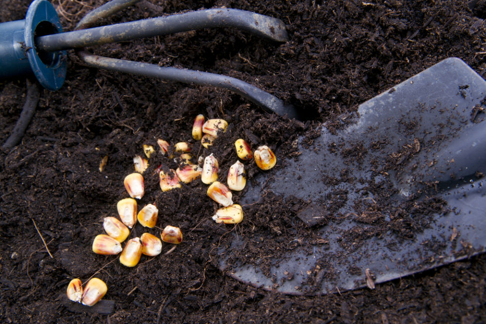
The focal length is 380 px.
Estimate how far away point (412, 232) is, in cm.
13.1
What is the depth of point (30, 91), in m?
0.176
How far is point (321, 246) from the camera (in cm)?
13.7
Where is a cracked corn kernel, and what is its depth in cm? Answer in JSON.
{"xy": [131, 252], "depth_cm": 14.6}
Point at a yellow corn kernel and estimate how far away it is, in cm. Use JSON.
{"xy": [229, 214], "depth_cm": 14.4}
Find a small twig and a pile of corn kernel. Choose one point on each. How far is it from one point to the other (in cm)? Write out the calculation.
Small twig: pixel (42, 238), depth ~ 15.4 cm
Pile of corn kernel: pixel (169, 184), depth ~ 15.4 cm
Gap across the image ~ 5.5 cm
Depth gap = 15.4 - 15.4 = 0.0 cm
Total distance = sqrt(gap across the image**2 + depth gap**2) = sqrt(5.5**2 + 0.0**2) = 5.5 cm
